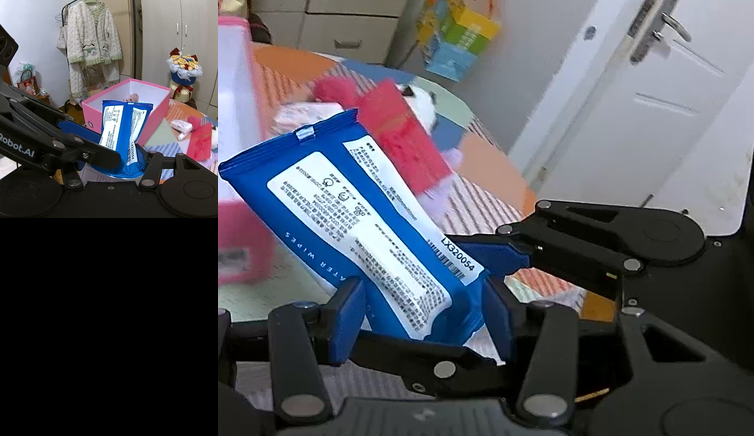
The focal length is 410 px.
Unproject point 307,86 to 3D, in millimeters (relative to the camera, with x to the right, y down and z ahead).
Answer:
(-257, -192, 542)

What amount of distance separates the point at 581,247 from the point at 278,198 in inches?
5.24

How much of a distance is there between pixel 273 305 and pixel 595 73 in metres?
0.88

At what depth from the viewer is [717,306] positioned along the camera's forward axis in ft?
0.48

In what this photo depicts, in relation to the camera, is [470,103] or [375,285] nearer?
[375,285]

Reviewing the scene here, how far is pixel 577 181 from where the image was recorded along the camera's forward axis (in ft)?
4.18

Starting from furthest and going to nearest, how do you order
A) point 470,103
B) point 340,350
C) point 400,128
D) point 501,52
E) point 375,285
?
point 470,103
point 501,52
point 400,128
point 375,285
point 340,350

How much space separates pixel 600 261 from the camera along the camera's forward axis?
0.573 ft

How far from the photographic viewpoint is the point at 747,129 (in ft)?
4.60

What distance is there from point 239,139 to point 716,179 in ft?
5.58

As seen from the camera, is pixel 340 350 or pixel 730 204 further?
pixel 730 204

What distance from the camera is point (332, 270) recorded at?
15.9 cm

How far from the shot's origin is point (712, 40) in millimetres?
1054

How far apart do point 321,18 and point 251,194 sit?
1.19 metres

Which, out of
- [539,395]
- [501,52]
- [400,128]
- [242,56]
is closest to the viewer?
[539,395]

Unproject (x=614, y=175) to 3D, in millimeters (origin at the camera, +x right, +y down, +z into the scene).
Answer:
(444, -141, 1372)

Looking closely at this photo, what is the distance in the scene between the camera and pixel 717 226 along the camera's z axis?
1.57m

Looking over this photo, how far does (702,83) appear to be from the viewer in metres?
1.22

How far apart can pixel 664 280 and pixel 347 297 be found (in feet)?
0.41

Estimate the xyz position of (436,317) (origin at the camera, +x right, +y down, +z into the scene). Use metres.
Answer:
(-0.020, 0.042, 0.173)

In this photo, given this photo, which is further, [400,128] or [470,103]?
[470,103]

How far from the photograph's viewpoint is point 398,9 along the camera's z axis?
1245mm

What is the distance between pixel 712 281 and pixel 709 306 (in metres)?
0.02
